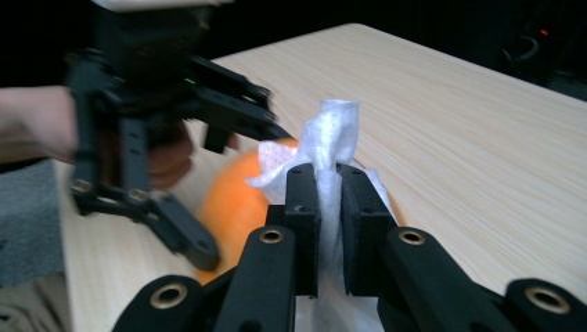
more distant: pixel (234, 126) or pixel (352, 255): pixel (234, 126)
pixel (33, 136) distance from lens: 0.194 meters
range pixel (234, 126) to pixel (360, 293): 0.133 meters
